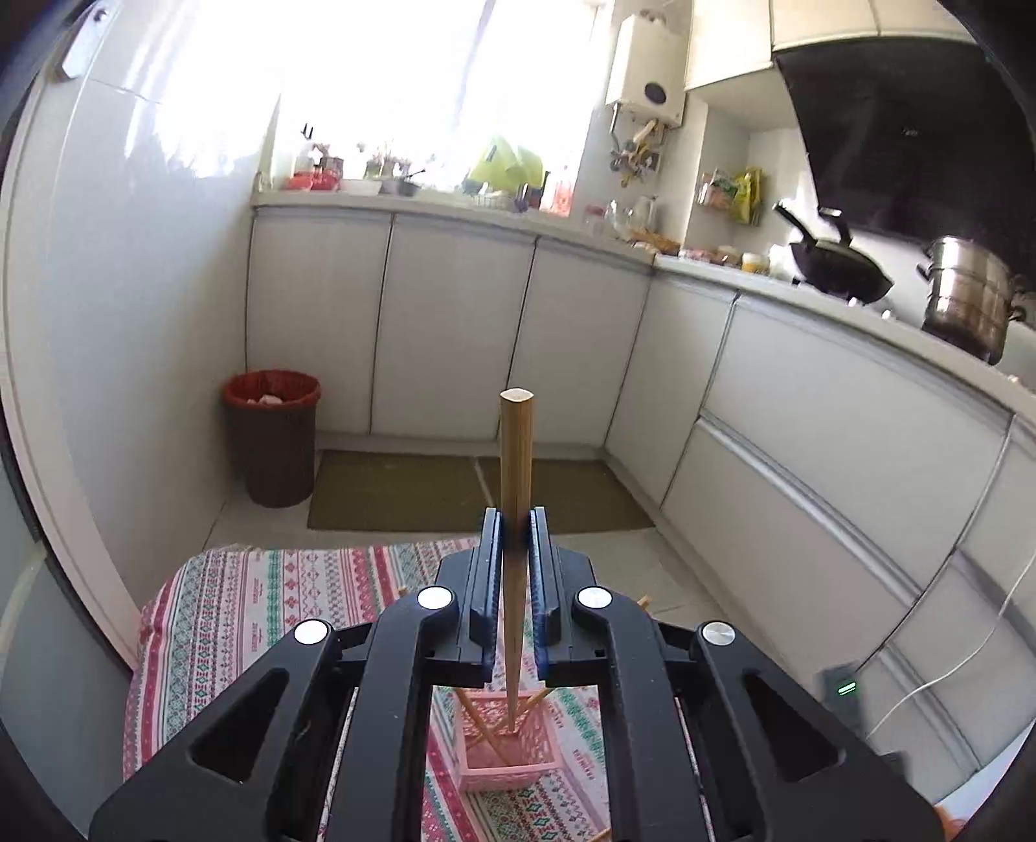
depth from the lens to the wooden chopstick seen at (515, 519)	11 cm.
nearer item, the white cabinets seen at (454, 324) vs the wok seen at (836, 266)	The wok.
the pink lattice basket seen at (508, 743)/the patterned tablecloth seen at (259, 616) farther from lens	The patterned tablecloth.
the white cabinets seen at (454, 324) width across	40 cm.
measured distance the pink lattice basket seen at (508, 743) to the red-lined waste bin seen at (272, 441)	82 cm.
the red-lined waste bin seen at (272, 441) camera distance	82 cm.
